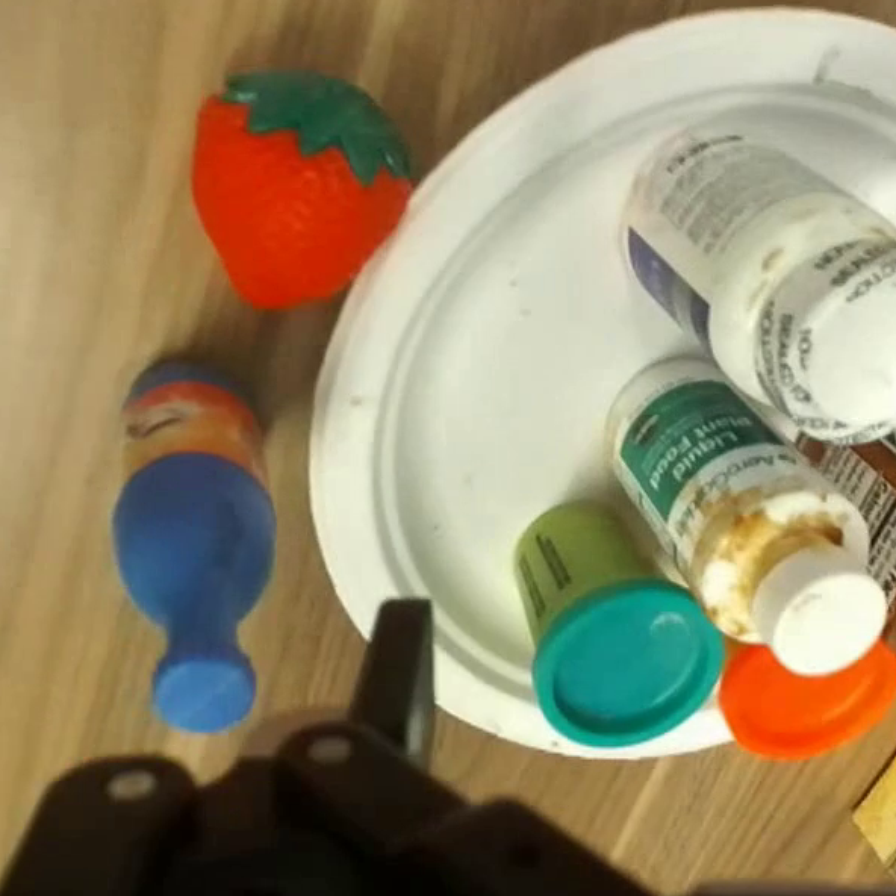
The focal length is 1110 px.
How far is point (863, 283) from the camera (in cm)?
21.1
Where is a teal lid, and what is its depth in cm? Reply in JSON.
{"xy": [630, 650], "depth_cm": 28.7}
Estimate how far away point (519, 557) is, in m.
0.321
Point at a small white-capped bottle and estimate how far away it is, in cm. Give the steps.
Location: (778, 268)
Edges: (713, 356), (864, 205)
Apparent size = √((864 − 713)² + (356 − 205)²) = 214 px
Real size ≈ 4.2 cm
Depth = focal length × real size / apparent size = 1110 × 4.2 / 214 = 21.8 cm
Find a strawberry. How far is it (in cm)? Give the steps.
Location: (300, 170)
Edges: (301, 73), (301, 301)
Apparent size = 301 − 73 = 228 px
Real size ≈ 4.6 cm
Depth = focal length × real size / apparent size = 1110 × 4.6 / 228 = 22.4 cm
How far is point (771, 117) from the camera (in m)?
0.267
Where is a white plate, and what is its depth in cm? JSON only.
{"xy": [495, 336], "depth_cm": 28.8}
